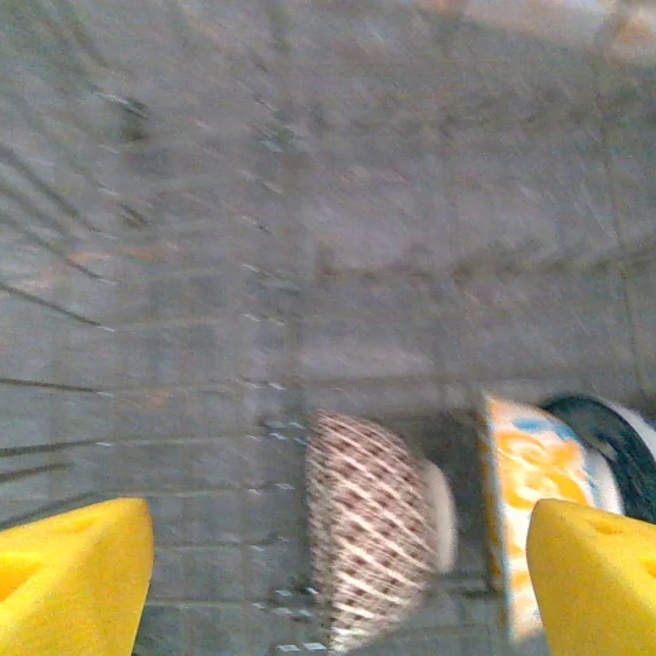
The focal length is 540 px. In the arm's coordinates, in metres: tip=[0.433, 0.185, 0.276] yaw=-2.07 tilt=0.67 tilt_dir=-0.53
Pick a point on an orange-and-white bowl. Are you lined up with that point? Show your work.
Orange-and-white bowl: at (532, 479)
Spot straight below the gripper: (333, 475)
Gap right in the image ≈ 0.083 m
Gap up in the image ≈ -0.002 m
Image right, in the arm's axes = (cos(yaw), sin(yaw)) = (cos(-2.07), sin(-2.07)) = (-0.479, -0.878)
Image up, in the arm's axes = (-sin(yaw), cos(yaw)) = (0.878, -0.479)
Move = gap right × image right + gap up × image up = 0.083 × (-0.479, -0.878) + (-0.002) × (0.878, -0.479) = (-0.042, -0.072) m
New position = tip + move = (0.433, 0.185) + (-0.042, -0.072) = (0.391, 0.113) m
Length of the move = √((-0.042)² + (-0.072)²) = 0.083 m
Lined up (within 0.02 m)? 0.083 ≥ 0.02, so no
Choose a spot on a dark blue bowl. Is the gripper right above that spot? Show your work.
Dark blue bowl: at (621, 465)
Spot straight below the gripper: (333, 475)
Gap right in the image ≈ 0.131 m
Gap up in the image ≈ 0.003 m
Image right, in the arm's axes = (cos(yaw), sin(yaw)) = (cos(-2.07), sin(-2.07)) = (-0.479, -0.878)
Image up, in the arm's axes = (-sin(yaw), cos(yaw)) = (0.878, -0.479)
Move = gap right × image right + gap up × image up = 0.131 × (-0.479, -0.878) + 0.003 × (0.878, -0.479) = (-0.060, -0.116) m
New position = tip + move = (0.433, 0.185) + (-0.060, -0.116) = (0.373, 0.069) m
Length of the move = √((-0.060)² + (-0.116)²) = 0.131 m
Lined up (within 0.02 m)? 0.131 ≥ 0.02, so no
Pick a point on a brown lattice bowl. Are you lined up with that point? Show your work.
Brown lattice bowl: at (368, 545)
Spot straight below the gripper: (333, 475)
Gap right in the image ≈ 0.014 m
Gap up in the image ≈ -0.028 m
Image right, in the arm's axes = (cos(yaw), sin(yaw)) = (cos(-2.07), sin(-2.07)) = (-0.479, -0.878)
Image up, in the arm's axes = (-sin(yaw), cos(yaw)) = (0.878, -0.479)
Move = gap right × image right + gap up × image up = 0.014 × (-0.479, -0.878) + (-0.028) × (0.878, -0.479) = (-0.031, 0.001) m
New position = tip + move = (0.433, 0.185) + (-0.031, 0.001) = (0.402, 0.186) m
Length of the move = √((-0.031)² + 0.001²) = 0.031 m
Lined up (within 0.02 m)? 0.031 ≥ 0.02, so no
